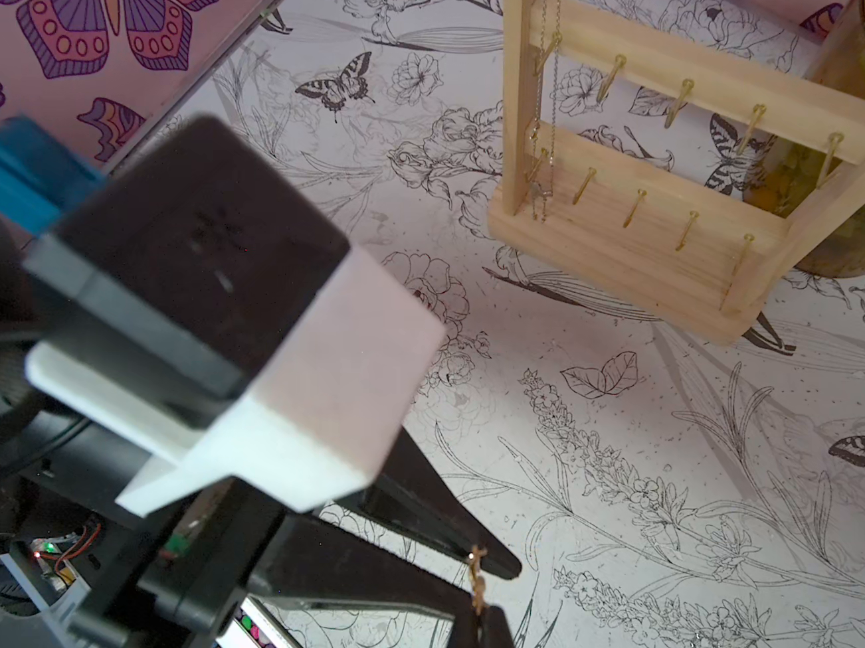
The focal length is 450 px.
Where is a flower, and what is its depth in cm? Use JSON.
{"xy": [416, 79], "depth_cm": 48.1}
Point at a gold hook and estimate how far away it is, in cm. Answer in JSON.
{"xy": [619, 60], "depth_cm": 25.6}
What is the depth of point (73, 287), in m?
0.058
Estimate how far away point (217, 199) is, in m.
0.067
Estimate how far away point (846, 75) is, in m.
0.283
